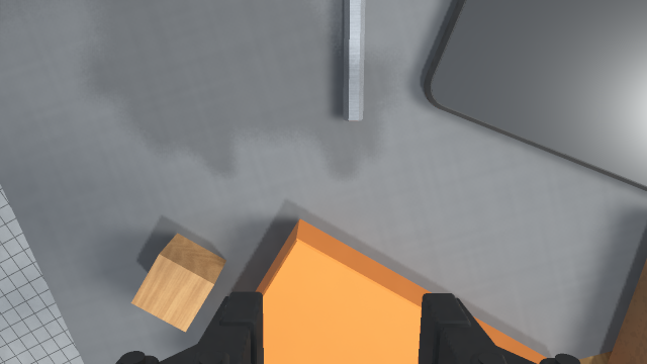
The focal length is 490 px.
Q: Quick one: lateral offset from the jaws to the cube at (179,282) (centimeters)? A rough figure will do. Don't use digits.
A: six centimetres left
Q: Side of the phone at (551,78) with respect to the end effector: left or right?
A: right
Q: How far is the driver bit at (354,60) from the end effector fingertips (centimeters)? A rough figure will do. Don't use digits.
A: eleven centimetres
